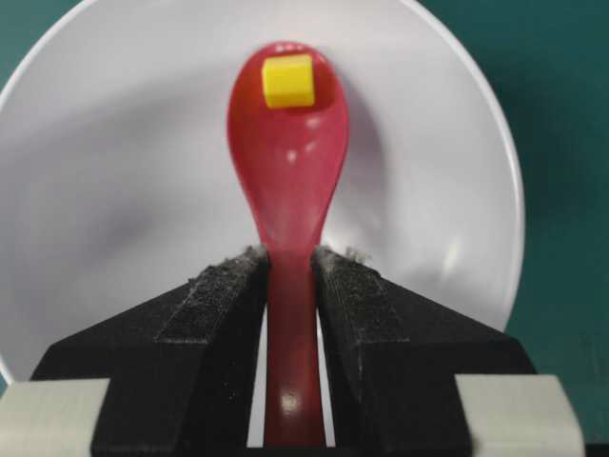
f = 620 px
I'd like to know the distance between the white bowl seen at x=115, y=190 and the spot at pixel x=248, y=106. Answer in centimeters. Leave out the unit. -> 5.6
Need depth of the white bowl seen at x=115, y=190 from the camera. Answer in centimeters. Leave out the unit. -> 21.1
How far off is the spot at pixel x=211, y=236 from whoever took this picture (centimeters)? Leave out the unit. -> 22.4
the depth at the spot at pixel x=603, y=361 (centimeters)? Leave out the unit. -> 21.8
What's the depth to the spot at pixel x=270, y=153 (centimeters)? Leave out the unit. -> 19.4
